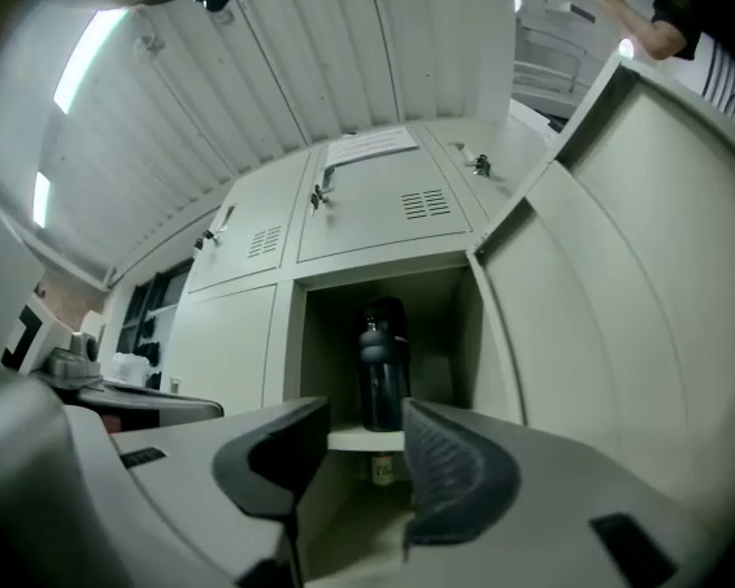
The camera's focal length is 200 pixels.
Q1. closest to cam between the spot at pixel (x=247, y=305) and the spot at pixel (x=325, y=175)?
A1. spot at pixel (x=247, y=305)

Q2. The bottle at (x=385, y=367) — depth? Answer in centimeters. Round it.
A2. 27

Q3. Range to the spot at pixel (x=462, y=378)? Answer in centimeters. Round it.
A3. 40

